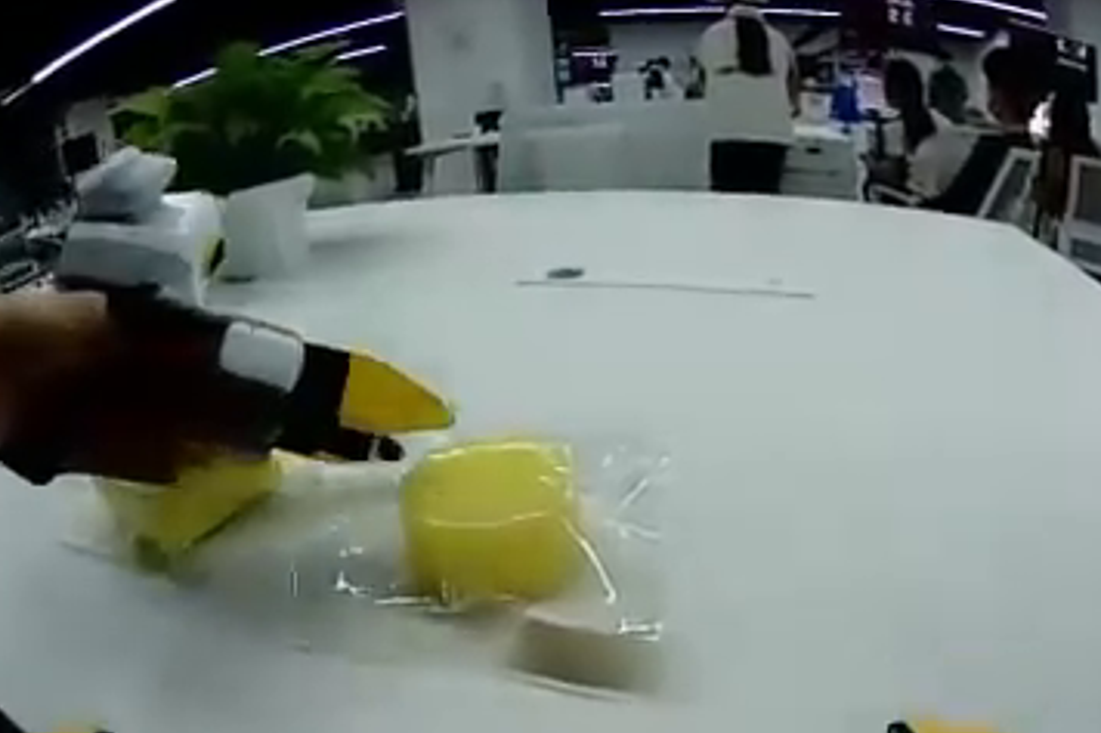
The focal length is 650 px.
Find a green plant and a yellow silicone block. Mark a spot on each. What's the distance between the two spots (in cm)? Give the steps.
Green plant: pixel (267, 119), depth: about 70.7 cm
Yellow silicone block: pixel (487, 505), depth: about 25.0 cm
Difference across the image: about 52.8 cm
Depth difference = 70.7 - 25.0 = 45.7 cm
Straight-line distance = sqrt(difference across the image^2 + depth difference^2) = sqrt(52.8^2 + 45.7^2) = 69.8 cm
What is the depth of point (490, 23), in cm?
454.1
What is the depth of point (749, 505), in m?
0.292
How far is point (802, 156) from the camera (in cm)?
258.2
